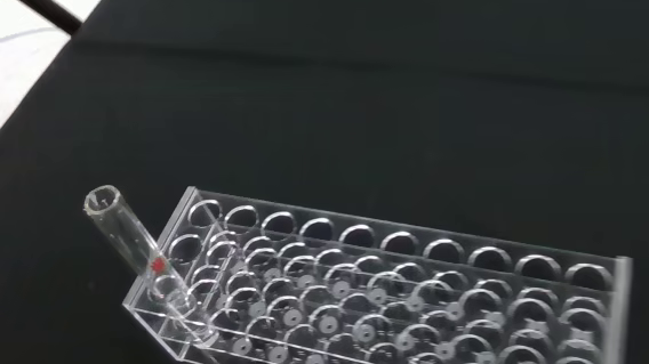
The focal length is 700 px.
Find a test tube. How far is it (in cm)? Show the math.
Pixel: (107, 209)
Endpoints: (141, 275), (166, 257)
Apparent span = √((166 − 141)² + (275 − 257)²) = 31 px
Real span ≈ 1.5 cm
Distance from the camera = focal length × real span / apparent span = 700 × 1.5 / 31 = 33.9 cm
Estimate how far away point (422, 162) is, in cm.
49.8
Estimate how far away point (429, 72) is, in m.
0.555
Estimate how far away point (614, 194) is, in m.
0.455
